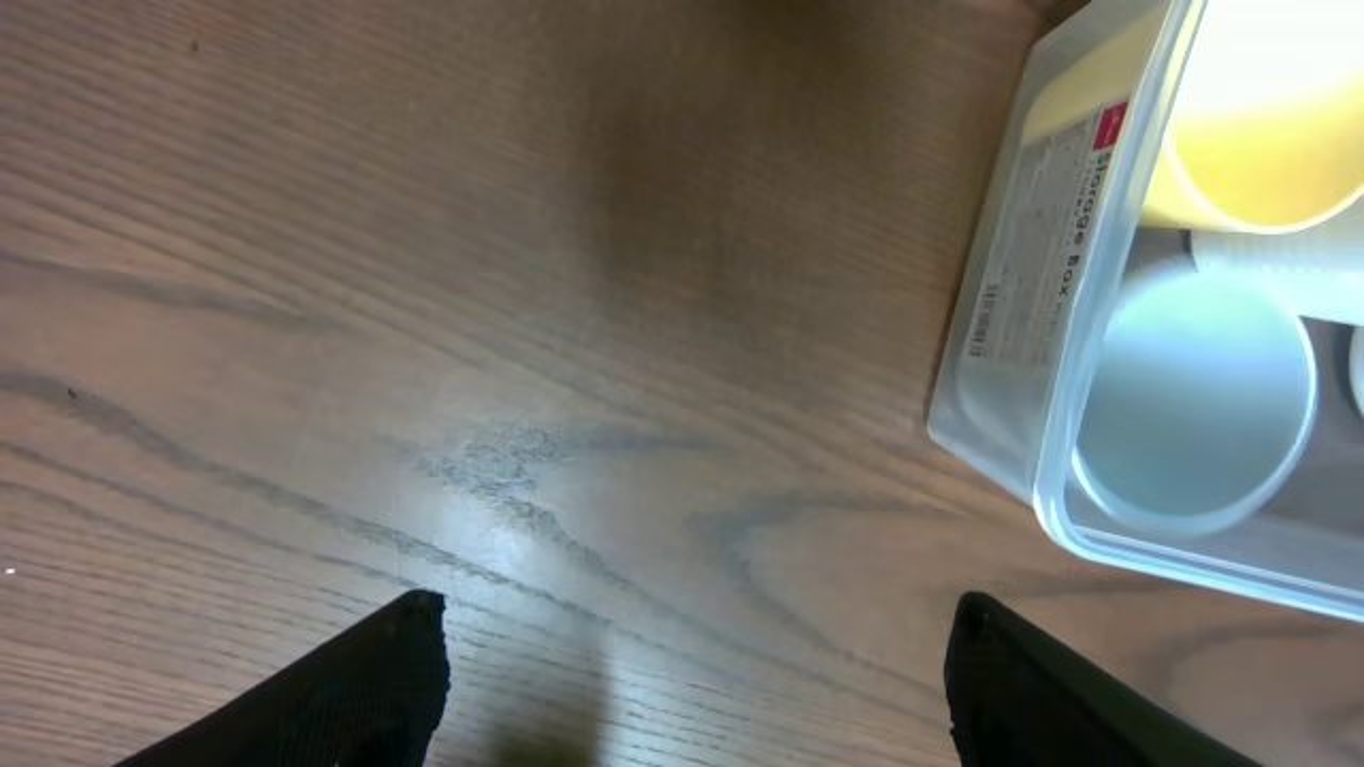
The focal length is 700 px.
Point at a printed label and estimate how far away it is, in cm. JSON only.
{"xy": [1038, 254], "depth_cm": 21.0}
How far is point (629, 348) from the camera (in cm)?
26.2
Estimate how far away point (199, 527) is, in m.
0.253
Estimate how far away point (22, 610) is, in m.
0.250
